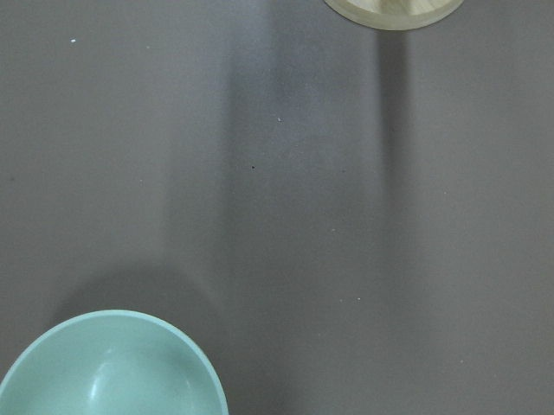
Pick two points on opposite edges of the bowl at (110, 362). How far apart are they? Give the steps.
Actual size ≈ 11.2 cm
Opposite edges: (15, 362), (209, 362)
Size in pixels = 209 - 15 = 194 px
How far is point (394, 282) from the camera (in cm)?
29.3
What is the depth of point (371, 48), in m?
0.328
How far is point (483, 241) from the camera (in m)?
0.299
